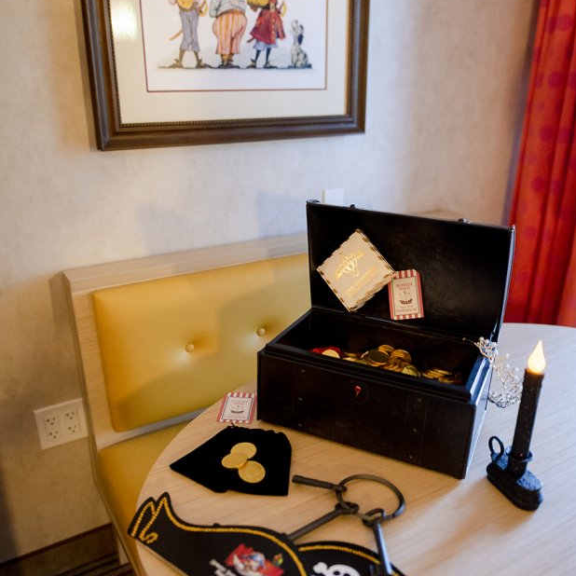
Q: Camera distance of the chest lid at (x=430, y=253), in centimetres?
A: 107.3 cm
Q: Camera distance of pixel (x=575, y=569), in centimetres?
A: 78.4 cm
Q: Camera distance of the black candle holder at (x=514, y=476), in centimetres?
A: 88.3 cm
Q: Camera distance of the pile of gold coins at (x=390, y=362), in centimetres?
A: 108.7 cm
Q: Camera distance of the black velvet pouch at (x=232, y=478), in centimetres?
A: 90.2 cm
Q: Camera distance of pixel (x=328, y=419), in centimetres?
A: 97.9 cm
